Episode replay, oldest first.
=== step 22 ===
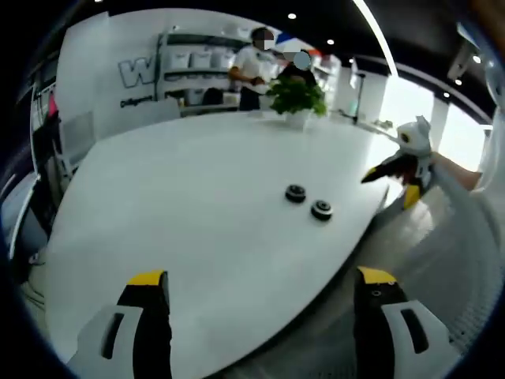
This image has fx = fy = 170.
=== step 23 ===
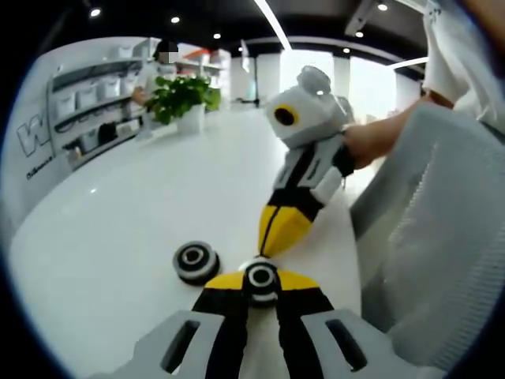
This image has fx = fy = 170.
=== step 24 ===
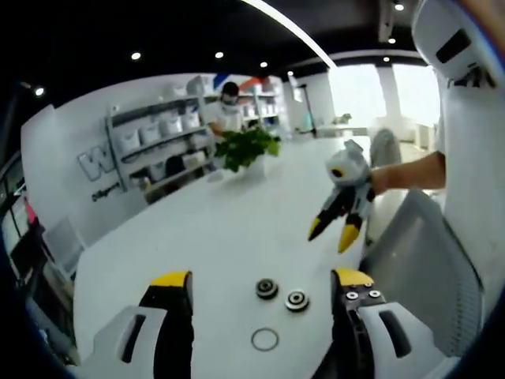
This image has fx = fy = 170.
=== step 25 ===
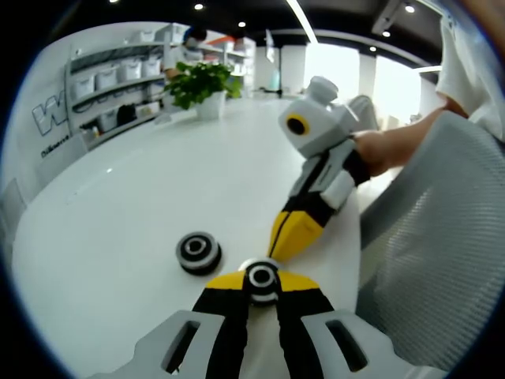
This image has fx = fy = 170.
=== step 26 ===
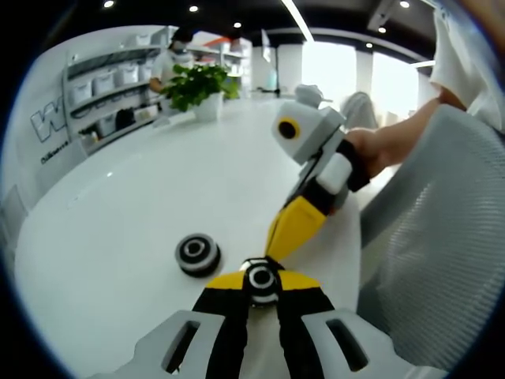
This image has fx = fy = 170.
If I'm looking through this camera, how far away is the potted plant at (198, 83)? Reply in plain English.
It's about 22.1 inches away.

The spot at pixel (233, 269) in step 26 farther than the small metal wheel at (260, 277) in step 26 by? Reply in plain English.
1.0 inches farther.

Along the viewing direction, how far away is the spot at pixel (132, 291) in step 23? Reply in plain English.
Depth: 4.4 inches.

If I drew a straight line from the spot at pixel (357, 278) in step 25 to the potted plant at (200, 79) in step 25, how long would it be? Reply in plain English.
Estimated: 30.9 inches.

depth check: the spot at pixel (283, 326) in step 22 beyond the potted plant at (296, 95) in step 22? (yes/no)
No

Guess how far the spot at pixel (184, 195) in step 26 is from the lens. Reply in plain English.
Close to 9.6 inches.

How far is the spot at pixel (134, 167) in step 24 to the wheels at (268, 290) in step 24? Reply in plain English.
I'd say 106.2 inches.

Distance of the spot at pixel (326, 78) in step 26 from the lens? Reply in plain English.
About 147.9 inches from the camera.

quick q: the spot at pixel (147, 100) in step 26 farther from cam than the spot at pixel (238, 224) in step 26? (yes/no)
Yes

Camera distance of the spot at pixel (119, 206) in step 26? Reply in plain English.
Looks like 8.7 inches.

